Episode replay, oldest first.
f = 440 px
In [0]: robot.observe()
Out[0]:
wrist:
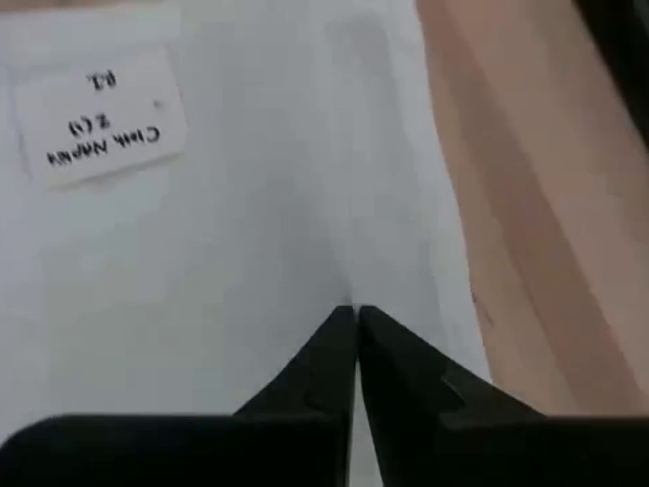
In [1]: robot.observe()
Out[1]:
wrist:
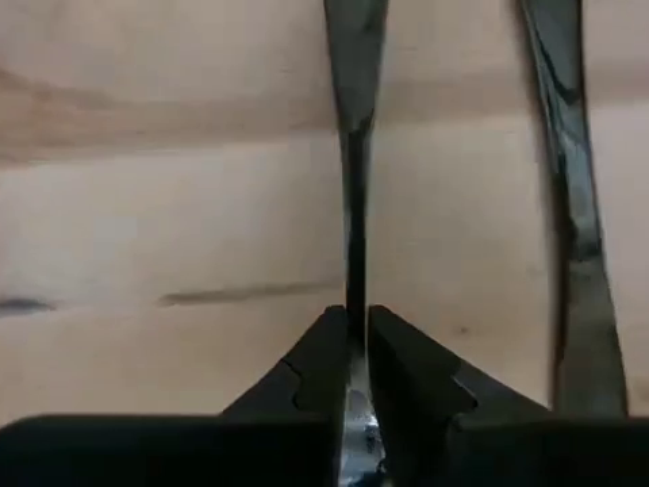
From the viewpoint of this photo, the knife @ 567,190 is 0.121 m away.
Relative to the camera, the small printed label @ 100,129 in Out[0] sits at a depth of 0.148 m.
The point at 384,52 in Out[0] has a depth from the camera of 0.167 m.
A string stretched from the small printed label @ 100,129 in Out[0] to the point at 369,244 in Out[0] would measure 0.103 m.
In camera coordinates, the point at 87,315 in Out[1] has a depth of 0.125 m.
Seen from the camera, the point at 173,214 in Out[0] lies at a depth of 0.151 m.
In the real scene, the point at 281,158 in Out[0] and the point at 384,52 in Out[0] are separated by 0.057 m, point to point.
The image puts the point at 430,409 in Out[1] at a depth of 0.063 m.
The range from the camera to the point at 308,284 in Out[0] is 0.158 m.
